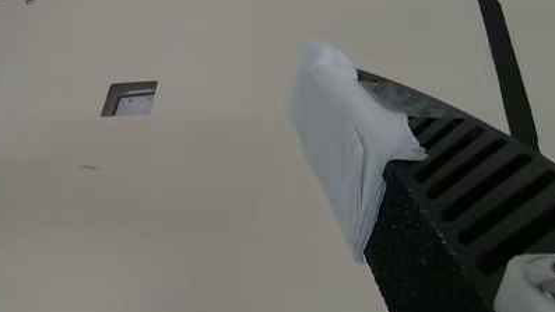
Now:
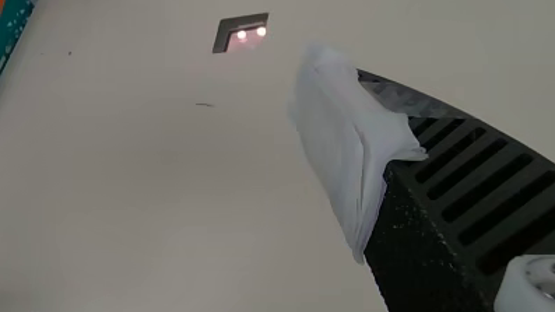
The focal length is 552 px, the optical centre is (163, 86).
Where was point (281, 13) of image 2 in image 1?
[171, 81]
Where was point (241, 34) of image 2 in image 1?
[130, 99]
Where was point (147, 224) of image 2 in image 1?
[23, 290]
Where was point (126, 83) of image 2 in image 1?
[10, 140]
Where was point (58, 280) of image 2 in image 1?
out of view
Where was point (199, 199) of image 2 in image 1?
[79, 264]
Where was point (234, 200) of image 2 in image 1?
[114, 266]
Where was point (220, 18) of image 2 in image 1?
[110, 83]
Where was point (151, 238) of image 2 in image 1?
[26, 305]
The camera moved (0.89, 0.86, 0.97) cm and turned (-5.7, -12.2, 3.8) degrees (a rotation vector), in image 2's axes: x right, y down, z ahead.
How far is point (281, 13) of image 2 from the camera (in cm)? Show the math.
Match in image 1: (171, 81)
Lens distortion: small
With the camera's turn undone = (171, 81) rotated by (5.7, 12.2, -3.8) degrees = (289, 20)
Shift in x = 289 - 281 = 8 px, too small to triangulate
Estimated depth ~ 62.1 cm
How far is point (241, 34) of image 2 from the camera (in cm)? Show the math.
Match in image 1: (130, 99)
Lens distortion: small
With the camera's turn undone = (130, 99) rotated by (5.7, 12.2, -3.8) degrees = (247, 42)
Shift in y = 42 - 34 = 8 px, too small to triangulate
Estimated depth ~ 63.4 cm
